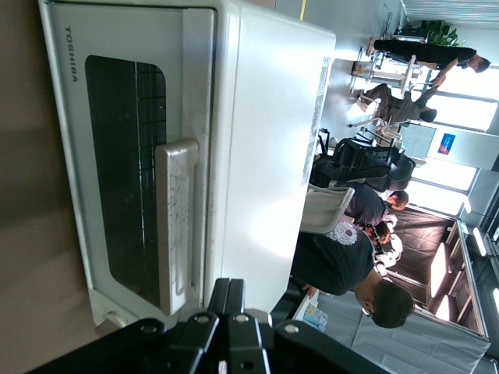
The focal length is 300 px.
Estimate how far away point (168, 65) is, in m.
0.188
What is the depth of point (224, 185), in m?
0.205
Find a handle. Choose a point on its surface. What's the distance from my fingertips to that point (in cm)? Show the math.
Where the fingertips would meet: at (234, 290), depth ≈ 15.5 cm
Handle: at (177, 157), depth ≈ 18.0 cm
Ahead = object depth - fingertip depth = 18.0 - 15.5 = 2.5 cm
Right of the fingertips ≈ -3.6 cm
Down from the fingertips ≈ -7.1 cm
Straight-line distance = sqrt(ahead^2 + right^2 + down^2) = sqrt(2.5^2 + (-3.6)^2 + (-7.1)^2) = 8.3 cm
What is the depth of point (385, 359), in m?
2.372
